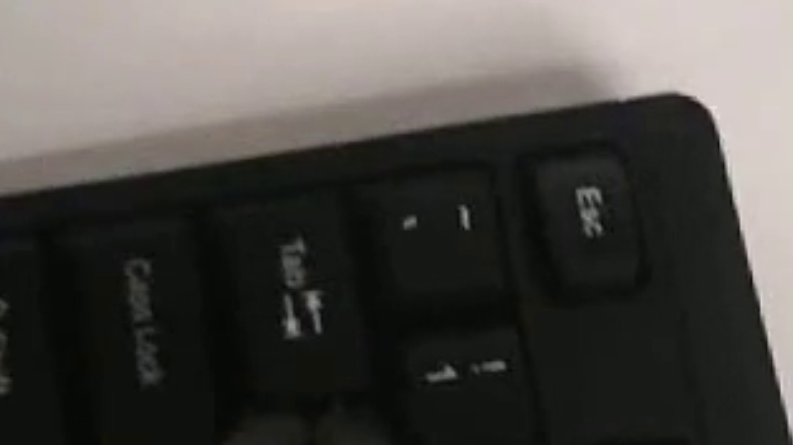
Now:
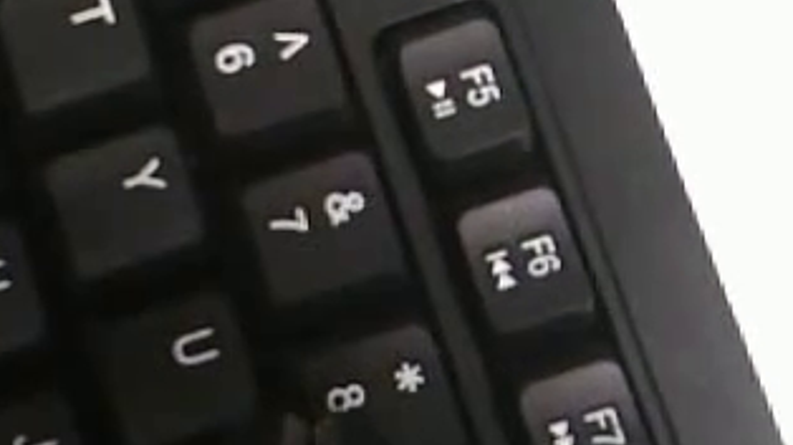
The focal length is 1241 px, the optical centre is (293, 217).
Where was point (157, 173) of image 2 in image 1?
out of view
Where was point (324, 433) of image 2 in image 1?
on the gripper
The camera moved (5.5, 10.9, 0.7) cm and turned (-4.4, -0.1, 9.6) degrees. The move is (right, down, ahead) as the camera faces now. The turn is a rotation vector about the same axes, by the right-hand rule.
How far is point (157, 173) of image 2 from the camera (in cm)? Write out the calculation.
Match in image 1: out of view, so can't triangulate
Estimated depth ≈ 12.9 cm
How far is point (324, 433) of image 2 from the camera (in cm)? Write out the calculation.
Match in image 1: it moves with the camera, so can't triangulate
Estimated depth ≈ 10.9 cm
